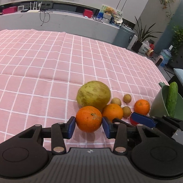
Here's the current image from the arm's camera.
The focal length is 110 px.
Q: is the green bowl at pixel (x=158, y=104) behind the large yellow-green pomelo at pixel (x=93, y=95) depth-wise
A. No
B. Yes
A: B.
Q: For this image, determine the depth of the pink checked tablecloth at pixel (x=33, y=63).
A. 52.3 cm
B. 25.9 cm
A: B.
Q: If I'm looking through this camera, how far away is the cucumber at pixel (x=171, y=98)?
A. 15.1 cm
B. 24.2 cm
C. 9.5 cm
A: B.
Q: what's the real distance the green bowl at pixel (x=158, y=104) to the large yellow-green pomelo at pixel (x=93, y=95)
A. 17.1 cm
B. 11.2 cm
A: A.
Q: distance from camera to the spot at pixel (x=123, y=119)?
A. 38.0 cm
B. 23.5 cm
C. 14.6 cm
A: B.
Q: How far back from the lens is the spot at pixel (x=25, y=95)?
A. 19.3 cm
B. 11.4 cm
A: A.
